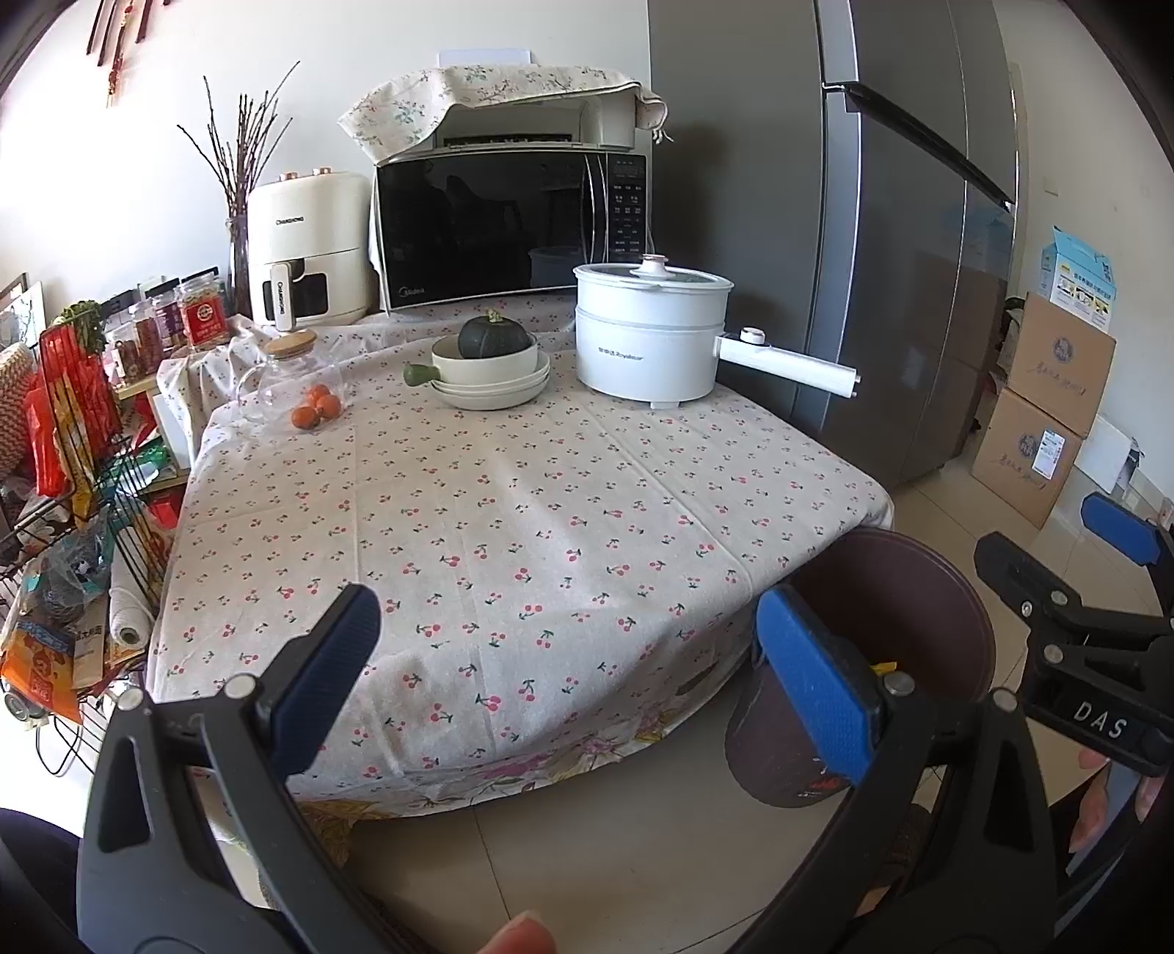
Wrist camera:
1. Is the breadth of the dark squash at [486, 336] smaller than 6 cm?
No
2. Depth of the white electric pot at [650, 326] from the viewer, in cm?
56.0 cm
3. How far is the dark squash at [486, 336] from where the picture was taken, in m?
0.589 m
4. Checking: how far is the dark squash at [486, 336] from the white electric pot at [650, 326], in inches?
8.6 in
